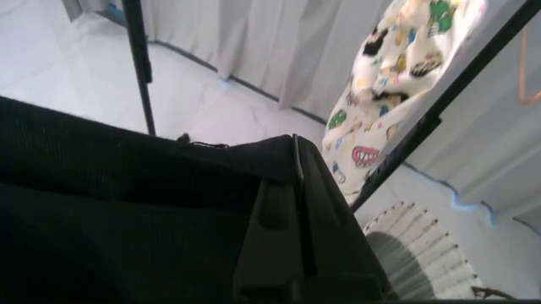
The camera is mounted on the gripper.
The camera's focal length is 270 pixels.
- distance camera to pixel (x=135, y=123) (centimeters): 126.4
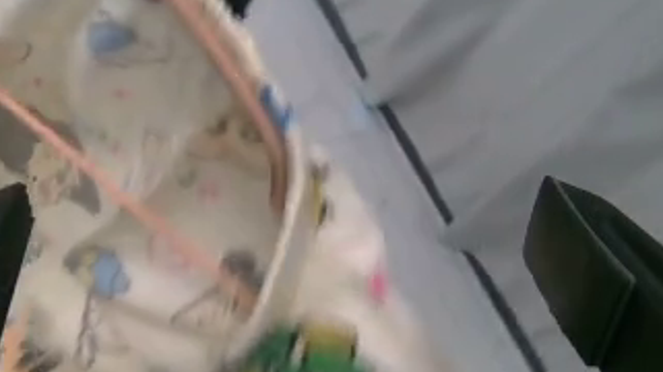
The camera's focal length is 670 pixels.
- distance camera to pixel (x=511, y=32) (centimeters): 139.3
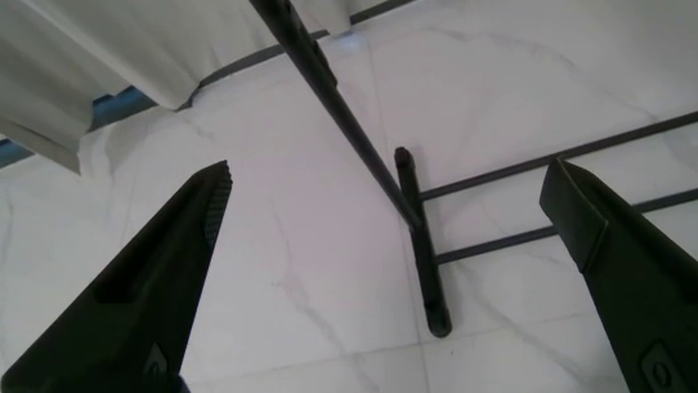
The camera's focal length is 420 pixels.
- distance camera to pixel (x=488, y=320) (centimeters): 73.1
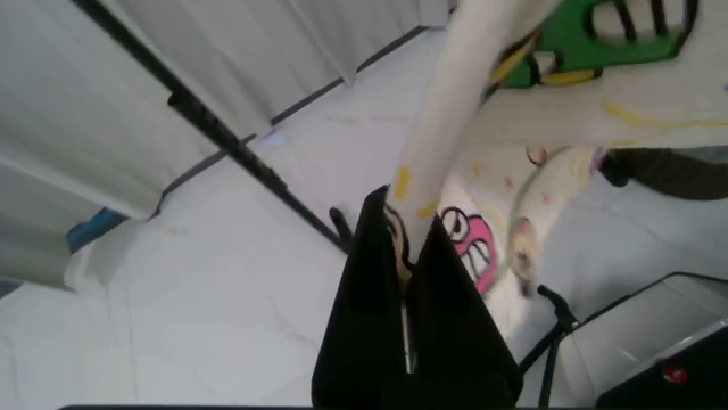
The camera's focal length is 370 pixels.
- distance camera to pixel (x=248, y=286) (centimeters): 118.0
